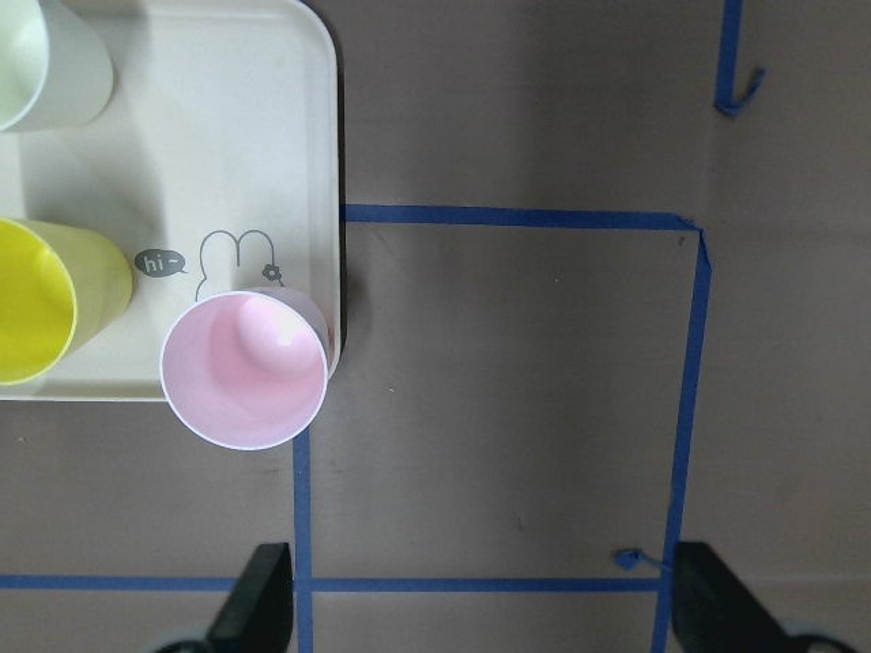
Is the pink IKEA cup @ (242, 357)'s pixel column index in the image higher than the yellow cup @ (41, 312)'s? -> yes
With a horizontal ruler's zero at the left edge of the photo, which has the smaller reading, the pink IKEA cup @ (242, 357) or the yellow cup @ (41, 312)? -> the yellow cup
